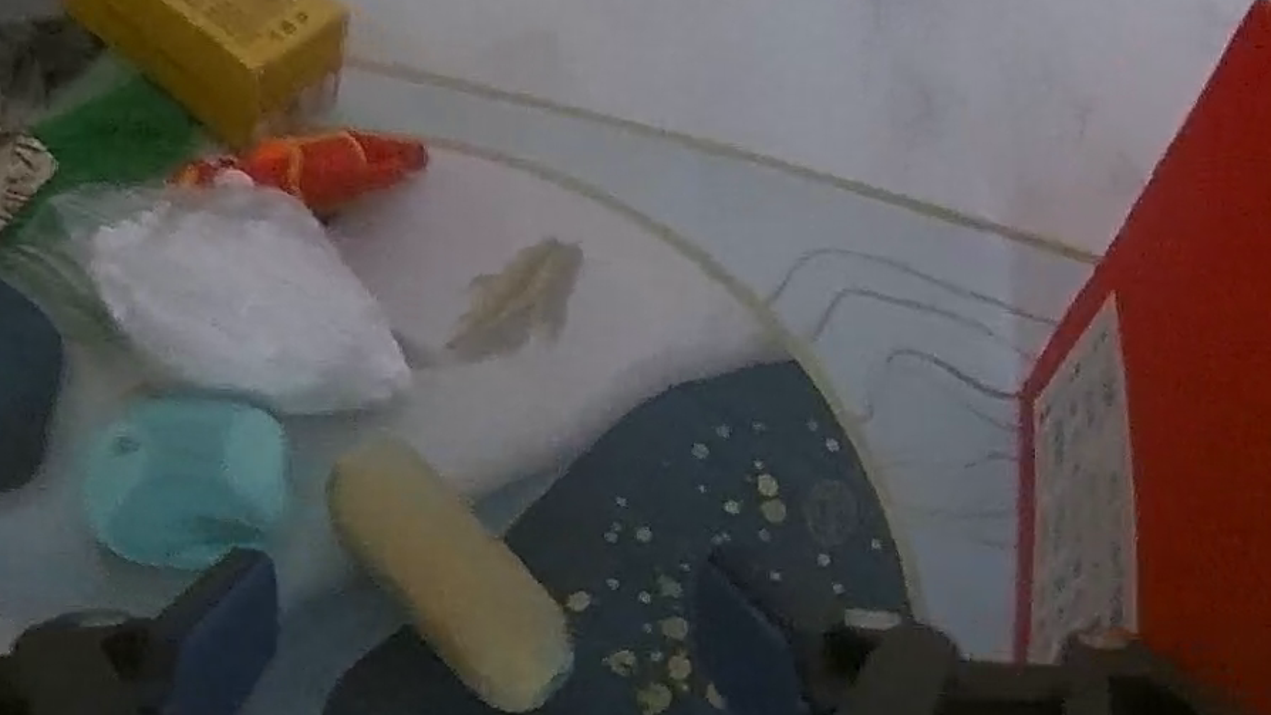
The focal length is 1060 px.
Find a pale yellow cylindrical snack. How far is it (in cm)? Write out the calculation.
Pixel: (449, 584)
Edge pixels: (404, 613), (494, 533)
Span in pixels = sqrt((494 - 404)**2 + (613 - 533)**2) = 120 px
Actual span ~ 1.9 cm
Distance from the camera = focal length * actual span / span in pixels = 1060 * 1.9 / 120 = 16.8 cm
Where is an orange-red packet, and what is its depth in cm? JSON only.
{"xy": [331, 167], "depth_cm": 21.5}
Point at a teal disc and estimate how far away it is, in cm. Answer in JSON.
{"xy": [186, 478], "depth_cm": 17.0}
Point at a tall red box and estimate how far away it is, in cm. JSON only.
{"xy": [1239, 437], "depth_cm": 11.4}
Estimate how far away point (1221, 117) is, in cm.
13.1
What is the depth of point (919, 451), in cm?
19.9
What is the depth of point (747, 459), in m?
0.20
